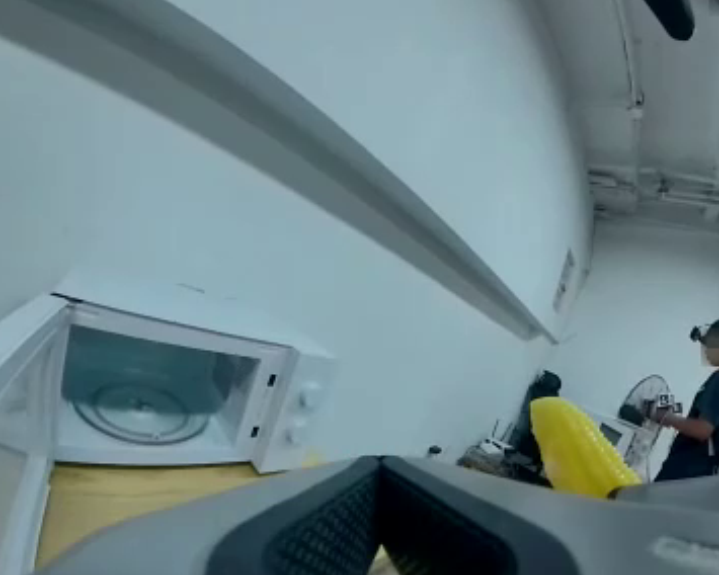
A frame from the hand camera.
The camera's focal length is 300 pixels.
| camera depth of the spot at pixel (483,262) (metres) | 1.341 |
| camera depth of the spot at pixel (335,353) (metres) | 1.063 |
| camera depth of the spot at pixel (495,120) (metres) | 1.187 |
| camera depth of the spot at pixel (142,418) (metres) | 0.448 |
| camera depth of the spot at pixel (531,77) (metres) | 1.372 |
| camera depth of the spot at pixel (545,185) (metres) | 1.707 |
